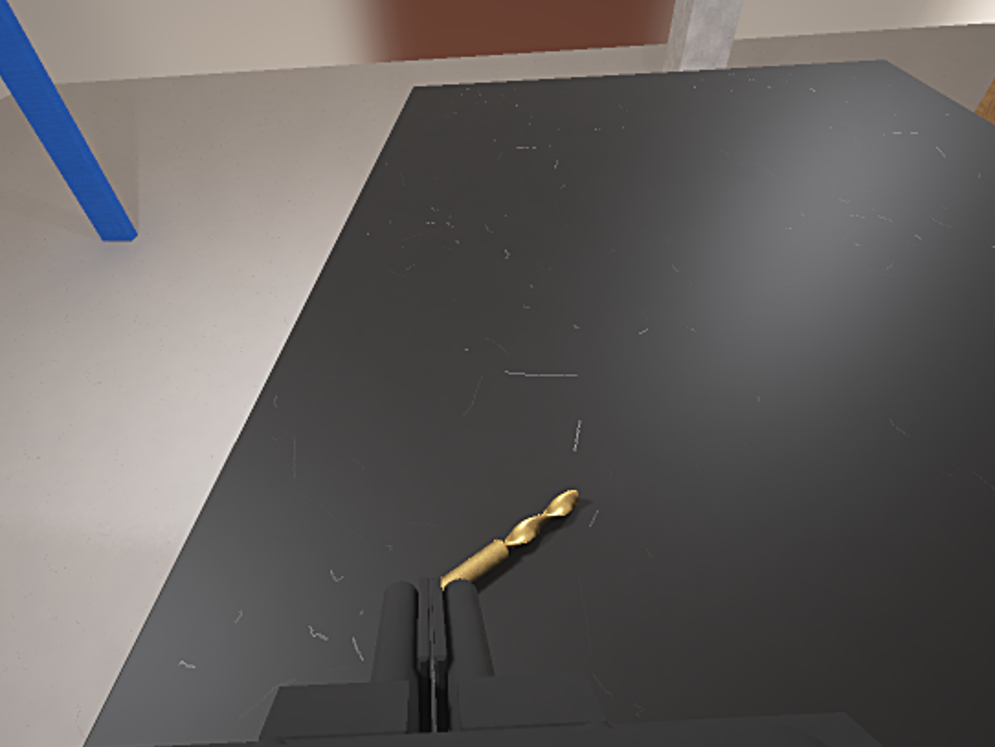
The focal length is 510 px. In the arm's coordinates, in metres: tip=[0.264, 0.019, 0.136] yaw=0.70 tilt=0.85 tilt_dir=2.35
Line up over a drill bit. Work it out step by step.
Drill bit: at (514, 538)
Spot straight below the gripper: (462, 731)
Gap right in the picture ~ 0.028 m
Gap up in the picture ~ 0.064 m
Picture right, in the arm's axes = (cos(yaw), sin(yaw)) = (cos(0.70), sin(0.70)) = (0.765, 0.644)
Picture up, in the arm's axes = (-sin(yaw), cos(yaw)) = (-0.644, 0.765)
Move = gap right * picture right + gap up * picture up = 0.028 * (0.765, 0.644) + 0.064 * (-0.644, 0.765) = (-0.020, 0.067) m
Goal = tip + move = (0.264, 0.019) + (-0.020, 0.067) = (0.244, 0.086) m
Length of the move = sqrt((-0.020)**2 + 0.067**2) = 0.070 m
Lined up before moving (within 0.02 m)? 0.070 >= 0.02, so no
